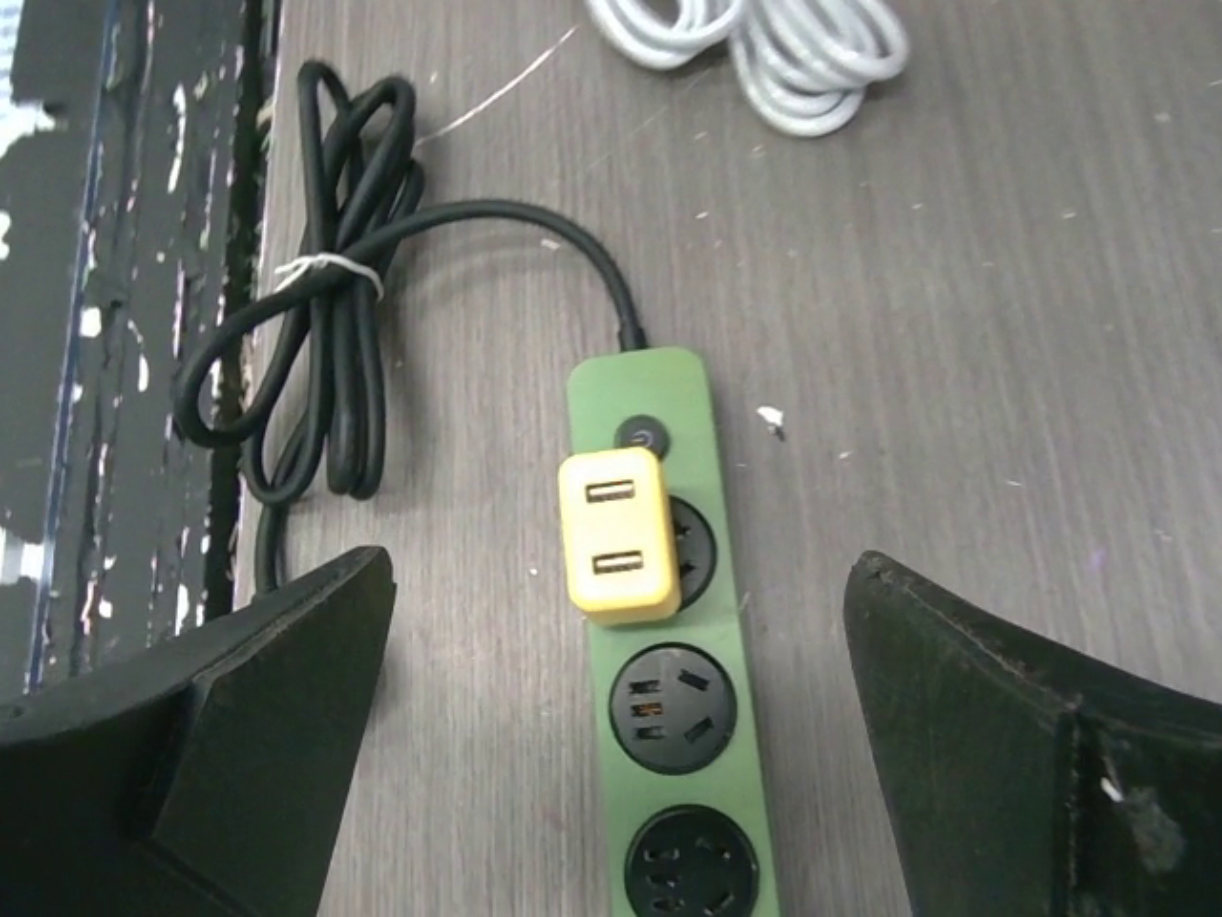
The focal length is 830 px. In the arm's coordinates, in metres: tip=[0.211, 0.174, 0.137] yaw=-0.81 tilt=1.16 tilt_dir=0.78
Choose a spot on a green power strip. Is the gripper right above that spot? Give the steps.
Green power strip: pixel (646, 383)
Going straight down, the gripper lands at: (625, 604)
Gap right in the image ≈ 0.005 m
Gap up in the image ≈ 0.074 m
Image right, in the arm's axes = (cos(yaw), sin(yaw)) = (cos(-0.81), sin(-0.81)) = (0.689, -0.724)
Image up, in the arm's axes = (-sin(yaw), cos(yaw)) = (0.724, 0.689)
Move = gap right · image right + gap up · image up = 0.005 · (0.689, -0.724) + 0.074 · (0.724, 0.689) = (0.057, 0.047) m
Target = tip + move = (0.211, 0.174) + (0.057, 0.047) = (0.268, 0.221) m
Distance to move = √(0.057² + 0.047²) = 0.074 m
Lined up (within 0.02 m)? 0.074 ≥ 0.02, so no
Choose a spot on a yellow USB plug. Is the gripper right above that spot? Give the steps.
Yellow USB plug: pixel (611, 486)
Going straight down, the gripper lands at: (625, 604)
Gap right in the image ≈ -0.004 m
Gap up in the image ≈ 0.028 m
Image right, in the arm's axes = (cos(yaw), sin(yaw)) = (cos(-0.81), sin(-0.81)) = (0.689, -0.724)
Image up, in the arm's axes = (-sin(yaw), cos(yaw)) = (0.724, 0.689)
Move = gap right · image right + gap up · image up = -0.004 · (0.689, -0.724) + 0.028 · (0.724, 0.689) = (0.018, 0.022) m
Target = tip + move = (0.211, 0.174) + (0.018, 0.022) = (0.229, 0.196) m
Distance to move = √(0.018² + 0.022²) = 0.028 m
Lined up (within 0.02 m)? 0.028 ≥ 0.02, so no
